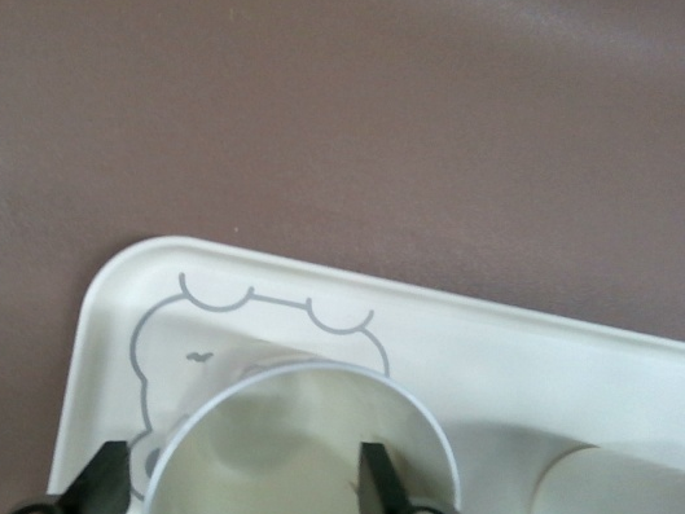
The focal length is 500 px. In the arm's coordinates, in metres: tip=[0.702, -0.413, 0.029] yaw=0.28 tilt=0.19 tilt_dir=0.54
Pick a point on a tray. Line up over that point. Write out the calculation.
Tray: at (522, 386)
Going straight down, the gripper lands at: (236, 456)
Gap right in the image ≈ 0.127 m
Gap up in the image ≈ 0.015 m
Image right, in the arm's axes = (cos(yaw), sin(yaw)) = (cos(0.28), sin(0.28)) = (0.961, 0.276)
Image up, in the arm's axes = (-sin(yaw), cos(yaw)) = (-0.276, 0.961)
Move = gap right · image right + gap up · image up = 0.127 · (0.961, 0.276) + 0.015 · (-0.276, 0.961) = (0.118, 0.049) m
Target = tip + move = (0.702, -0.413) + (0.118, 0.049) = (0.820, -0.364) m
Distance to move = √(0.118² + 0.049²) = 0.128 m
Already lined up (within 0.02 m)? 0.128 ≥ 0.02, so no
